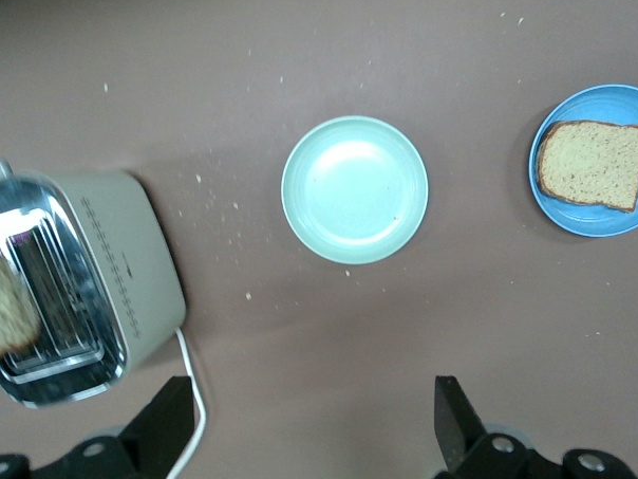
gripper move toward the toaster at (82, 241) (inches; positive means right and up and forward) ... -10.1, +1.1, +10.1
